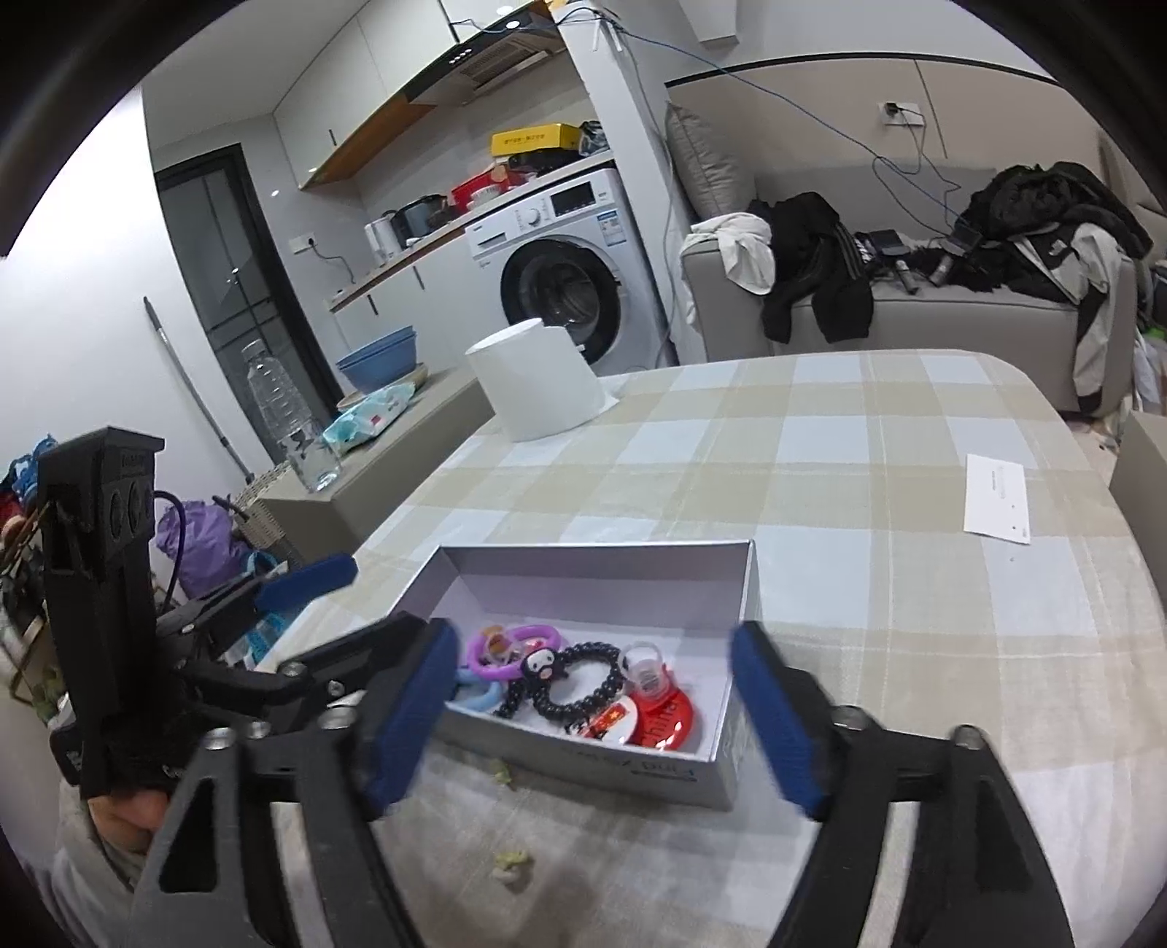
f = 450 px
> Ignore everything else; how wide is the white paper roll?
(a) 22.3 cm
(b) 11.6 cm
(b) 11.6 cm
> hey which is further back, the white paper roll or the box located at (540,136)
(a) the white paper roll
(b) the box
(b) the box
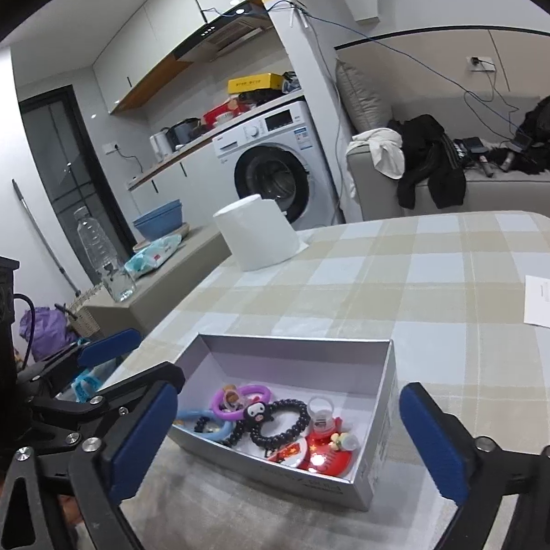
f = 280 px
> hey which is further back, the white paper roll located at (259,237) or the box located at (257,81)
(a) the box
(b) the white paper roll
(a) the box
